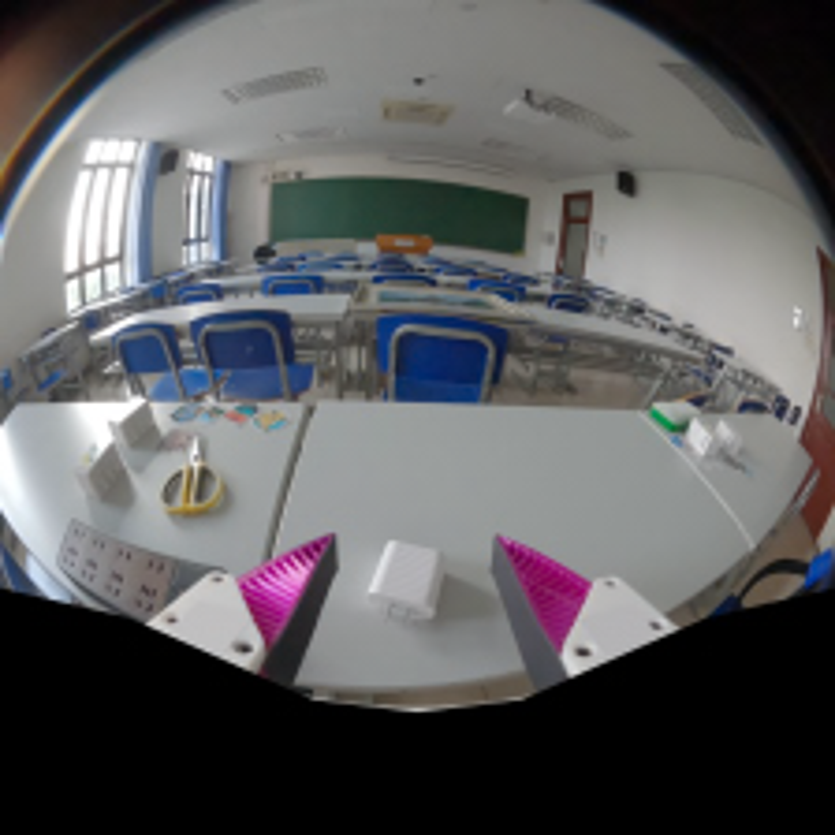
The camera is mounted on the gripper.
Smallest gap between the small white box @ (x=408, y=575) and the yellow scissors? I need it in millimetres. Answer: roughly 183 mm
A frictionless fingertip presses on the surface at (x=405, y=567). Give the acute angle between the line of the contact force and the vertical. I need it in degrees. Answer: roughly 7 degrees
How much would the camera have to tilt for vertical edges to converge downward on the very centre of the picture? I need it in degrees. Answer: roughly 59 degrees
